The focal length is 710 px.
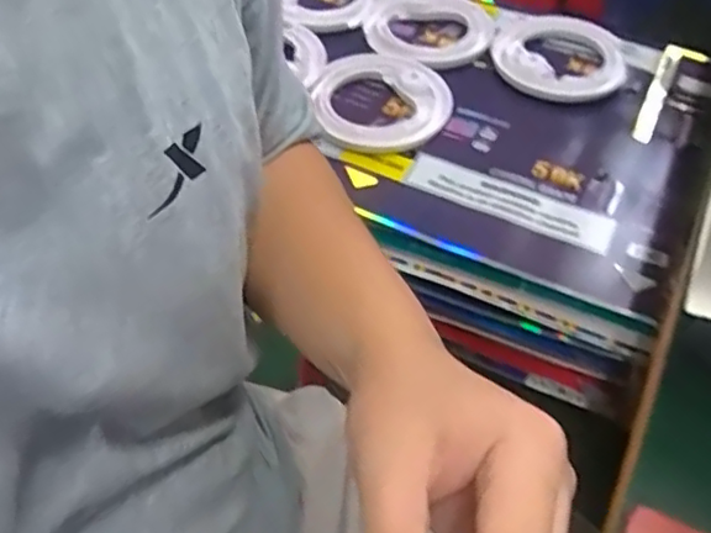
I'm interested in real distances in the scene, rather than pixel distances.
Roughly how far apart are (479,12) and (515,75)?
10.3 centimetres

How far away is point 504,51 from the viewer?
70.5 centimetres

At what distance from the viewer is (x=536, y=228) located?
23.25 inches

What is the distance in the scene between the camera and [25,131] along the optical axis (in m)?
0.215

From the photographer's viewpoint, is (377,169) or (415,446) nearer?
(415,446)

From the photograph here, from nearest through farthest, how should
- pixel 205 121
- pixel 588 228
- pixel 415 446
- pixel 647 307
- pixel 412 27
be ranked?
pixel 415 446 < pixel 205 121 < pixel 647 307 < pixel 588 228 < pixel 412 27

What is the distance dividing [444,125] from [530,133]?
3.08 inches

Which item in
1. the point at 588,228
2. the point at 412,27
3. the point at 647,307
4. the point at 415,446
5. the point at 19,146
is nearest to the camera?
the point at 19,146

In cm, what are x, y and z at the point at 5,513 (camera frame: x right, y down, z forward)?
(-12.8, 9.1, 26.0)

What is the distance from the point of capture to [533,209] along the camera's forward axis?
59.9cm

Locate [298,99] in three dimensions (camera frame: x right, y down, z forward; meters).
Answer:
(-0.036, -0.105, 0.444)

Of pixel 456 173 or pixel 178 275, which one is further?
pixel 456 173

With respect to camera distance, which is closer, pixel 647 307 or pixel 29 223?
pixel 29 223

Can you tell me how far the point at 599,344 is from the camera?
0.573 meters

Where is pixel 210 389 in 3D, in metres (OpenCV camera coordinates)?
(-0.072, 0.061, 0.353)

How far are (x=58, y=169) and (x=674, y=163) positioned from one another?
1.852ft

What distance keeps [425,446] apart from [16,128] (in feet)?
0.551

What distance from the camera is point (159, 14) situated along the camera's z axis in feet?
0.835

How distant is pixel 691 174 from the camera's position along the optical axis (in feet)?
2.090

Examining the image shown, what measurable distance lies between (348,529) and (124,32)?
40.6 centimetres

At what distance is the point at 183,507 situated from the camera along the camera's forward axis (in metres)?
0.370

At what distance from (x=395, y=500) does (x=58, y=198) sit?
152 mm

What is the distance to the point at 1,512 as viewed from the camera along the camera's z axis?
0.845 ft
